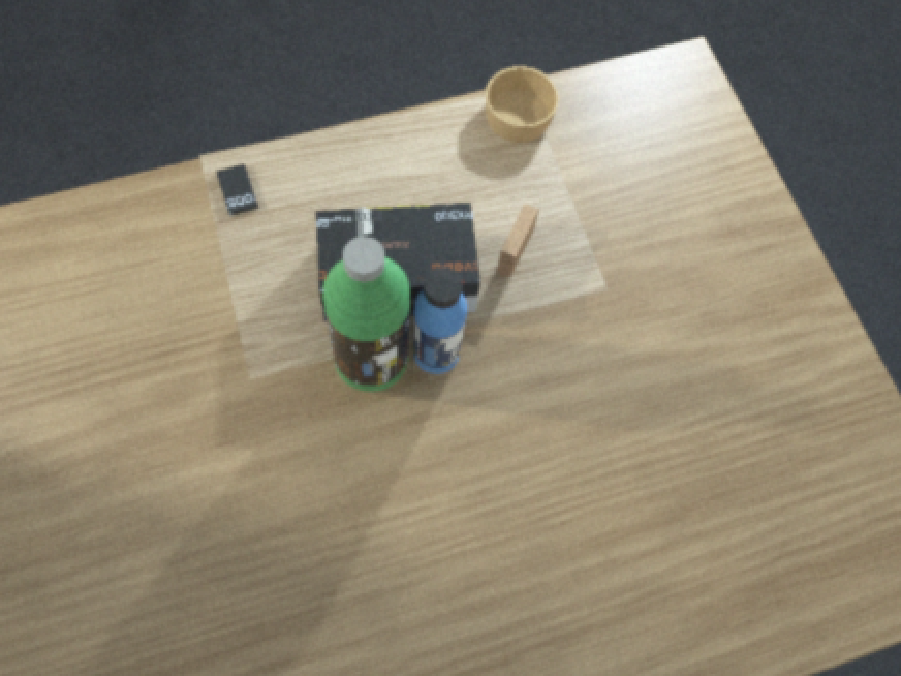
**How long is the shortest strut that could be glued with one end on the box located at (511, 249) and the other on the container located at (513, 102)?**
approx. 9.5 centimeters

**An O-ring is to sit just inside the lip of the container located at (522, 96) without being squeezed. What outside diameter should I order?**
approx. 7.0 centimeters

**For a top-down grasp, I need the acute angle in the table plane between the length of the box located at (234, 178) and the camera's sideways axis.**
approx. 70°

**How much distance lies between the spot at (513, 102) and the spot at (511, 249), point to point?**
approx. 20.1 centimeters

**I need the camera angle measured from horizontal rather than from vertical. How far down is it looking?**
approx. 66°

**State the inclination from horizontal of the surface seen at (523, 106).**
approx. 0°

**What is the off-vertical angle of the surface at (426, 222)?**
approx. 90°

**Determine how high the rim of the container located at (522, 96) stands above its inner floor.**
approx. 2.9 centimeters

